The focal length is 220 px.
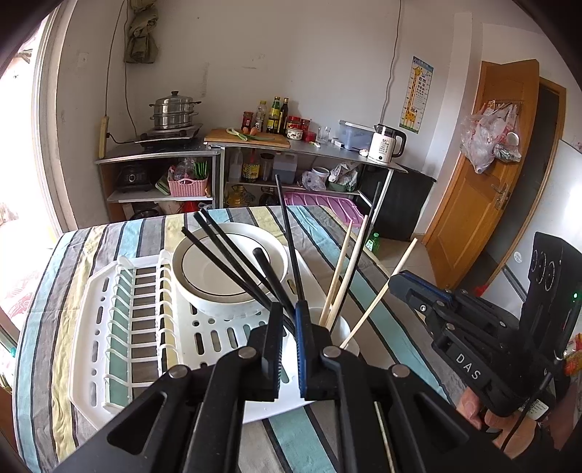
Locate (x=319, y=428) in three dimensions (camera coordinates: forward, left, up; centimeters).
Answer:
(19.5, -3.7, -20.5)

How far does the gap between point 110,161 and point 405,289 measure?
51.70 inches

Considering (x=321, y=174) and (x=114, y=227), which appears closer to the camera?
(x=114, y=227)

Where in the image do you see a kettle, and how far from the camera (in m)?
[387, 147], 1.117 m

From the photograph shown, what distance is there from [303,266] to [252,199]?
1.28m

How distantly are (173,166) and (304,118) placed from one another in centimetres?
91.0

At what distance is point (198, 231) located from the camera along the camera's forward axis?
31.3 cm

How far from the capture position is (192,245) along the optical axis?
0.29 m

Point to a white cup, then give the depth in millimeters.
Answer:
(340, 333), 237 millimeters

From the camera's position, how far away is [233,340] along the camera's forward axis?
0.27m

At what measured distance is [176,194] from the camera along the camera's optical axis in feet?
3.55

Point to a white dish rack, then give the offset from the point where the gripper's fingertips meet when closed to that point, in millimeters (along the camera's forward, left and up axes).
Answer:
(120, 328), offset (101, 230, -73)

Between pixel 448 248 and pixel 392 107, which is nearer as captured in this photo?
pixel 392 107

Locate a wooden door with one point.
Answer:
[482,178]

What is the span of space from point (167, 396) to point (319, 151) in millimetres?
1243

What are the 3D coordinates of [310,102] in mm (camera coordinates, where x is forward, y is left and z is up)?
(1276, -152, 1005)

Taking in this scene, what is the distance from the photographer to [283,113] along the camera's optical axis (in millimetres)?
1272

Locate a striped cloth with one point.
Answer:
[44, 291]

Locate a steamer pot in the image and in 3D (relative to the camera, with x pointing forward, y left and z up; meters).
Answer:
(173, 111), at (0.909, 0.609, 0.737)

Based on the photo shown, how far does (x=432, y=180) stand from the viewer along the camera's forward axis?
1.57 meters

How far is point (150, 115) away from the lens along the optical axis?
1.10m

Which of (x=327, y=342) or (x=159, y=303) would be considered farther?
(x=159, y=303)

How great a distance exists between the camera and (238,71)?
3.528ft
